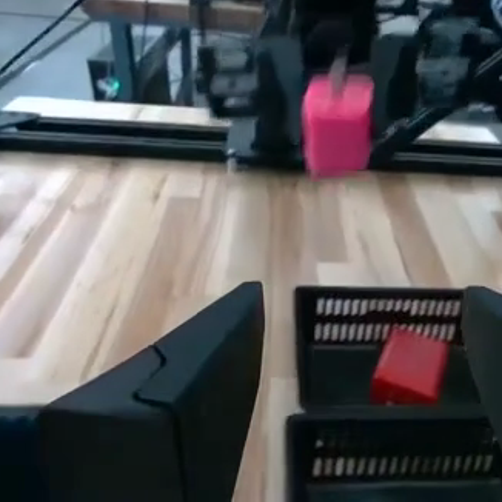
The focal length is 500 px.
Question: The pink charger block: how wide?
Answer: 1.4 inches

